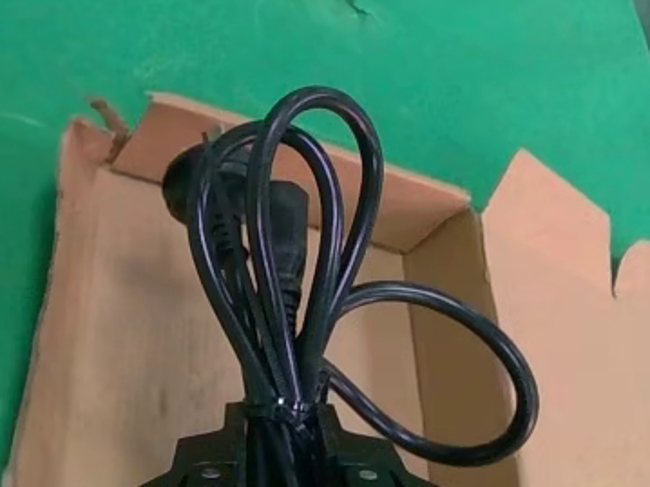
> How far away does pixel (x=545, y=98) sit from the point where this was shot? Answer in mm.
554 mm
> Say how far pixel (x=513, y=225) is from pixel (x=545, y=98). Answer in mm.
205 mm
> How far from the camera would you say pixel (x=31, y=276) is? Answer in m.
0.278 m
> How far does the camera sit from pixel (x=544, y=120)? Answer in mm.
539 mm
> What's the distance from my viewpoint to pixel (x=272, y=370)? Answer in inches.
6.0 in
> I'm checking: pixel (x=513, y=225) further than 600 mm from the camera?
no
